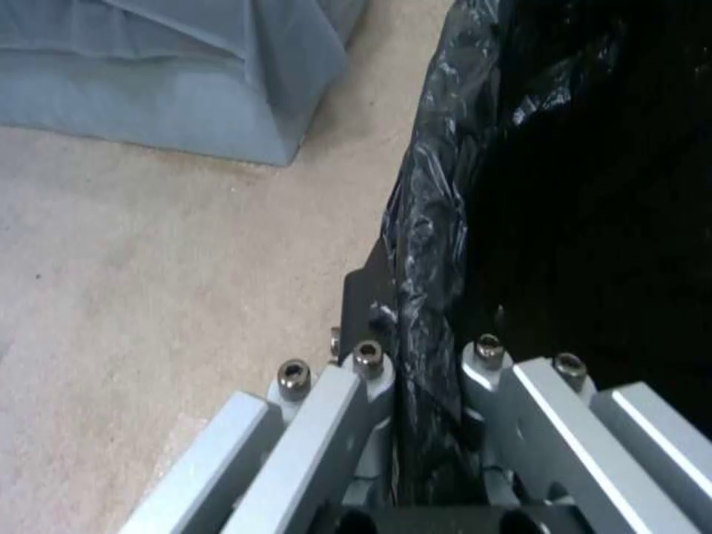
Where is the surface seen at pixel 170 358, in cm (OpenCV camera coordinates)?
(-27.7, 9.9, 54.4)

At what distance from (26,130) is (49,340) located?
0.553 metres

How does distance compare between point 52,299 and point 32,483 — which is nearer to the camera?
point 32,483

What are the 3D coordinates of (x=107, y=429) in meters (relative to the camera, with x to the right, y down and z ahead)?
(-0.348, 0.167, 0.507)

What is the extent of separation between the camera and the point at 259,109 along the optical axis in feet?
2.000

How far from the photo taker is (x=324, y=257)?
23.22 inches

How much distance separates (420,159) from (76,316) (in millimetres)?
700

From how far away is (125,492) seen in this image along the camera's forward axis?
0.463m

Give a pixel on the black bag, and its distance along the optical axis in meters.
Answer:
[423, 245], 0.112 meters

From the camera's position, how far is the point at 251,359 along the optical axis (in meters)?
0.525

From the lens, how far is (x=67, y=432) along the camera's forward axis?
0.514m

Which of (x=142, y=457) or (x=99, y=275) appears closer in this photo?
(x=142, y=457)

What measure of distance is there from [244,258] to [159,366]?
17.6 centimetres

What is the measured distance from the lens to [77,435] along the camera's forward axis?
1.670 feet

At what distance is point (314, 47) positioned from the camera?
0.541 m

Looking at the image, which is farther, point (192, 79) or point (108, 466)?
point (192, 79)

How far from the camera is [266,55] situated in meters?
0.519

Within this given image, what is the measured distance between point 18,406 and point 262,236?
407 millimetres
